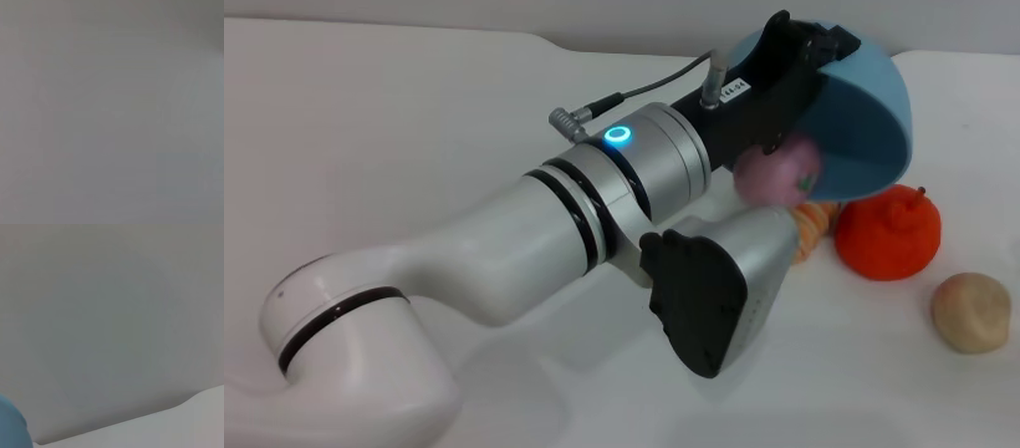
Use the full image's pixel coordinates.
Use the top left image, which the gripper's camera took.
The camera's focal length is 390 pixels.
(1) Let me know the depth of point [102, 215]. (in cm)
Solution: 49.0 cm
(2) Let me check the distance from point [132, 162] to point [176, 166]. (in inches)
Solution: 2.4 in
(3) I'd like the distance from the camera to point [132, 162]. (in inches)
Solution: 21.7 in
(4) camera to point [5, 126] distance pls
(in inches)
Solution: 22.5 in
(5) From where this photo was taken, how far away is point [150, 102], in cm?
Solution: 63.7 cm
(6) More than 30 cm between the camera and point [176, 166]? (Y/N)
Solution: Y
